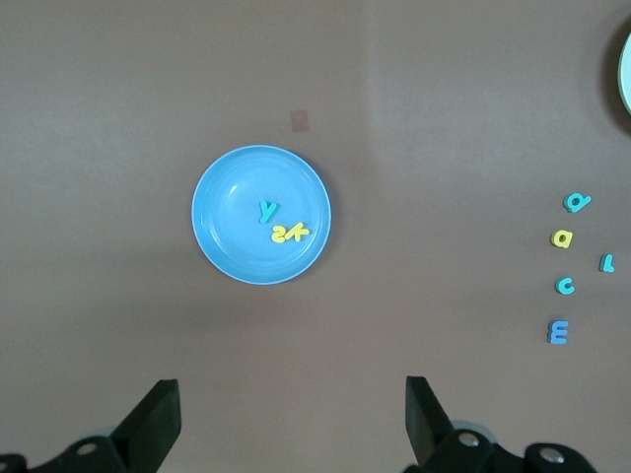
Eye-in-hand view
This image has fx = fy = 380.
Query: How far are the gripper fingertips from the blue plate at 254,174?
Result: 425 millimeters
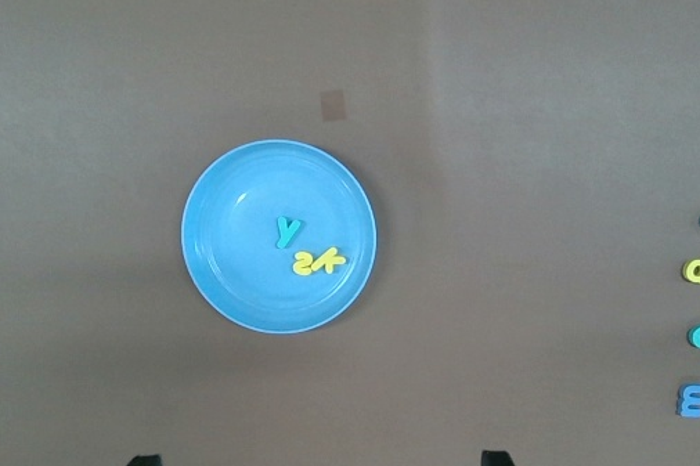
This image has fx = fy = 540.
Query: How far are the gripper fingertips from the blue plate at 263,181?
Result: 424 millimeters
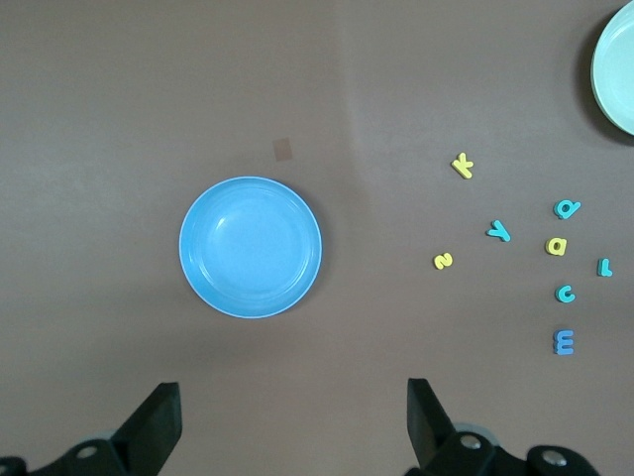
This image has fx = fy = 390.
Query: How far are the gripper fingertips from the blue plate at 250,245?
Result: 401 millimeters
